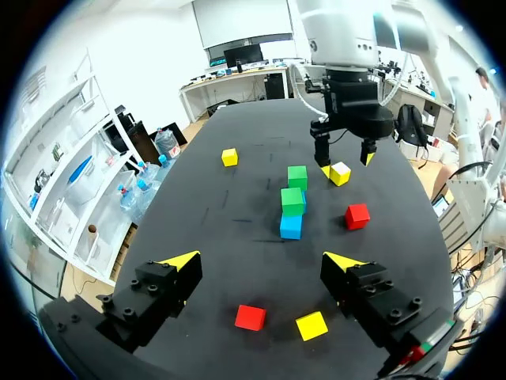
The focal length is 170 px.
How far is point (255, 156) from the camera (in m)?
0.408
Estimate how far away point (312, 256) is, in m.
0.226
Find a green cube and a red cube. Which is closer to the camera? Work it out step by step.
Green cube: at (292, 201), depth ≈ 22.5 cm
Red cube: at (250, 318), depth ≈ 15.6 cm
Compare the depths: 15.6 < 22.5
Closer: red cube
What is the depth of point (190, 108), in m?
2.604
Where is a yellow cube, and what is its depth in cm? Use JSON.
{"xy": [311, 324], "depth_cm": 14.1}
